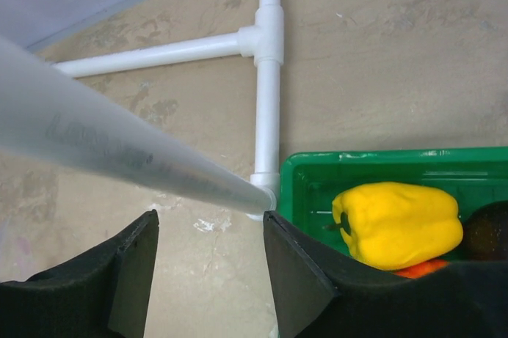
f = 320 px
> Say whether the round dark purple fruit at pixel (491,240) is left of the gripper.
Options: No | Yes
No
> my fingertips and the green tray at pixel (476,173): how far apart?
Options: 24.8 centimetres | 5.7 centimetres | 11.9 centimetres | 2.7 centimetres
24.8 centimetres
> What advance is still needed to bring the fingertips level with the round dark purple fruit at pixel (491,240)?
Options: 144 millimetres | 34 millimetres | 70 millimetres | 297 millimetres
34 millimetres
